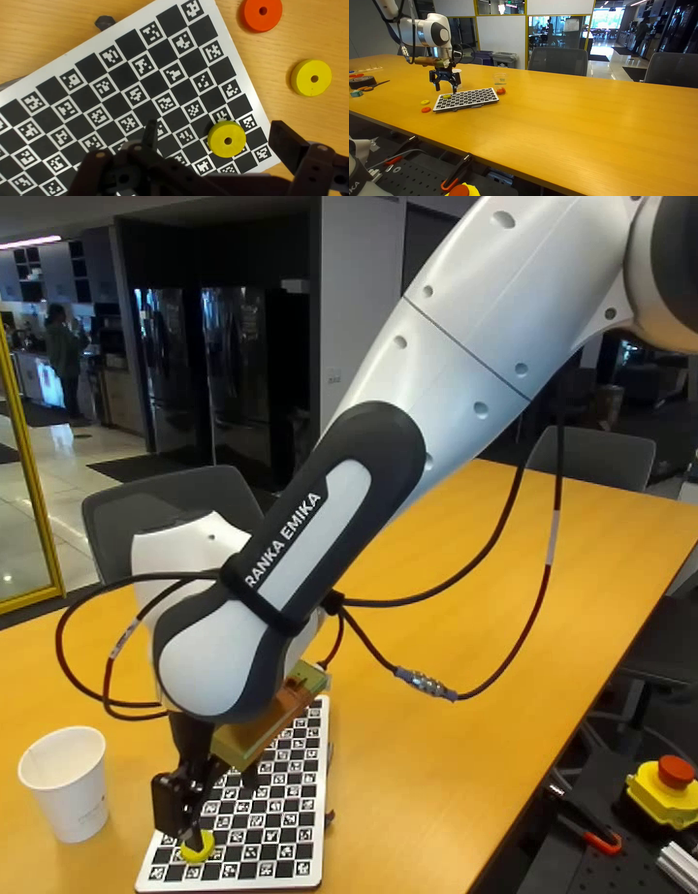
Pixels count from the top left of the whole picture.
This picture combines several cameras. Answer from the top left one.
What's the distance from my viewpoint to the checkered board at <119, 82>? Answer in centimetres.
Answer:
18.8 cm
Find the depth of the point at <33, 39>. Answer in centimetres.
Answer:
19.4 cm
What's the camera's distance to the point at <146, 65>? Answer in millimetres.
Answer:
186 mm
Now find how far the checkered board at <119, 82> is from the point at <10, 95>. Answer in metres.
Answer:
0.095 m
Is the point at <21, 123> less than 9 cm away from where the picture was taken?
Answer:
No
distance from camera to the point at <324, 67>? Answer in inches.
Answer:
8.0 in
